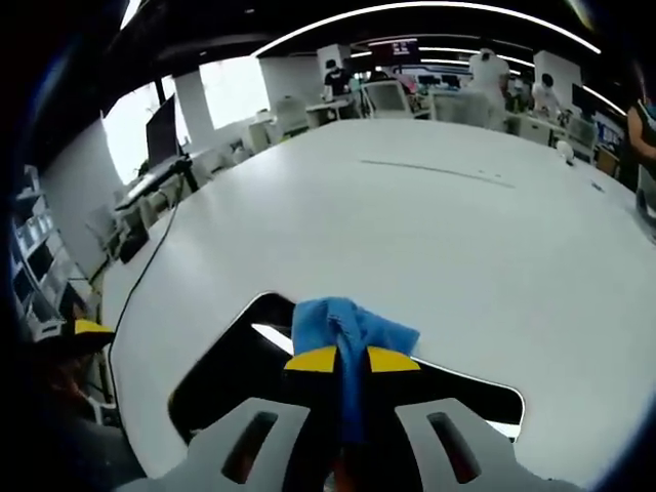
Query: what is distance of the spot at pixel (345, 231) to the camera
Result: 9.8 inches
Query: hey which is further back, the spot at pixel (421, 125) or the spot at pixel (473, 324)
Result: The spot at pixel (421, 125)
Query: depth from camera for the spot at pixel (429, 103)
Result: 50.0 inches
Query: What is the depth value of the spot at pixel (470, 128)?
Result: 26.6 inches
